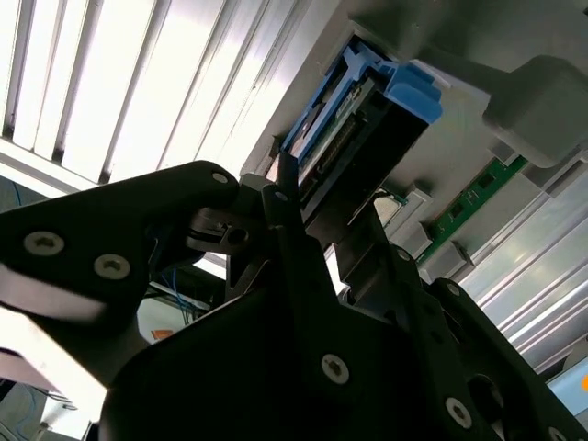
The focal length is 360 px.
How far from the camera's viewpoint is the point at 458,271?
0.967 feet

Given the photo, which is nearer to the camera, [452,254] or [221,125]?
[221,125]

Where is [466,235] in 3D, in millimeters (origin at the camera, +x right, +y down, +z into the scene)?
(144, 14, 302)

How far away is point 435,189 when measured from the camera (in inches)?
11.06

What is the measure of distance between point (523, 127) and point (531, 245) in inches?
9.28

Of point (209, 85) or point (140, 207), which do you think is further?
point (209, 85)

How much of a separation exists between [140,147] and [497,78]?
0.820 feet

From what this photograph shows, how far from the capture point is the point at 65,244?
0.218 ft

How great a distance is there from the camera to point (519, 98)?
4.68 inches

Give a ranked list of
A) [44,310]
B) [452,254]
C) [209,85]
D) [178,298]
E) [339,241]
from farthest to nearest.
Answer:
[178,298]
[452,254]
[209,85]
[339,241]
[44,310]

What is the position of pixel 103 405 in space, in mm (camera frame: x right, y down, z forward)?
(-29, 29, 55)

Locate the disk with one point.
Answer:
(367, 129)

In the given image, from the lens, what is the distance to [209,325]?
0.232 feet

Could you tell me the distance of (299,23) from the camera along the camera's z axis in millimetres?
235

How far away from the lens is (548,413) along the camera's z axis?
83 mm

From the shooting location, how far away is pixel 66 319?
0.063 meters

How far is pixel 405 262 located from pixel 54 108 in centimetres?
28.6

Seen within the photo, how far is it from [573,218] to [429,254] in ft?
0.421
